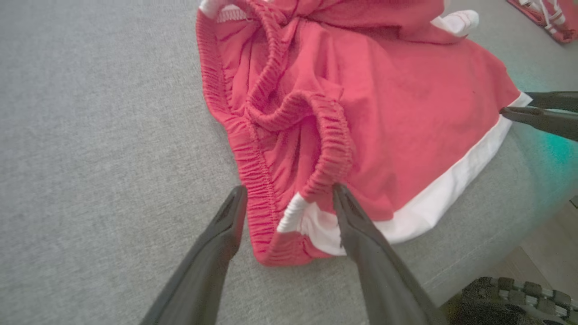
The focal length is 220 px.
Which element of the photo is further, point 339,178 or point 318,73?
point 318,73

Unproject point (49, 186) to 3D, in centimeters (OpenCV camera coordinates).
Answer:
(-13.5, 0.8, 11.7)

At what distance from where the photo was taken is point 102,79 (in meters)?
0.151

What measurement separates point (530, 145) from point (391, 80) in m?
0.160

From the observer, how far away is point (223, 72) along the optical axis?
0.498 ft

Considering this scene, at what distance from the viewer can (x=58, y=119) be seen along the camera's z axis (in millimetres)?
134

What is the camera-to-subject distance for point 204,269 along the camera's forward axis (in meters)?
0.065

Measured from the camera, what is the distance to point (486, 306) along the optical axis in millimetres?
361

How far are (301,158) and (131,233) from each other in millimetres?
102

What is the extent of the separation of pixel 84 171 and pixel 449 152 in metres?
0.232

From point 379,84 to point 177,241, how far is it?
165 mm

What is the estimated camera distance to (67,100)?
5.54 inches

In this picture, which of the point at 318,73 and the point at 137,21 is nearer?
the point at 318,73

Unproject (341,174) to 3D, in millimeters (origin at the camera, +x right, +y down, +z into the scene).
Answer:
(24, 1, 102)

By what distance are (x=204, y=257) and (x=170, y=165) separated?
8.3 cm

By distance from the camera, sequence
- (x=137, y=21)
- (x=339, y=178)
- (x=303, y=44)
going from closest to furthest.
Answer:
(x=339, y=178) → (x=303, y=44) → (x=137, y=21)

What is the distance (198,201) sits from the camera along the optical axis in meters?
0.126

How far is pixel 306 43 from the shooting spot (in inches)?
5.76

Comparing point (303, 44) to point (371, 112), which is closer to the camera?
point (371, 112)

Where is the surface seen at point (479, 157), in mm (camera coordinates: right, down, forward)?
(142, -11, 161)

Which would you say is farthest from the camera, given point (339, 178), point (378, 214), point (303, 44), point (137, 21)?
point (137, 21)

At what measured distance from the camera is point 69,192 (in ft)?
0.385

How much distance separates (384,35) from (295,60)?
0.095 meters
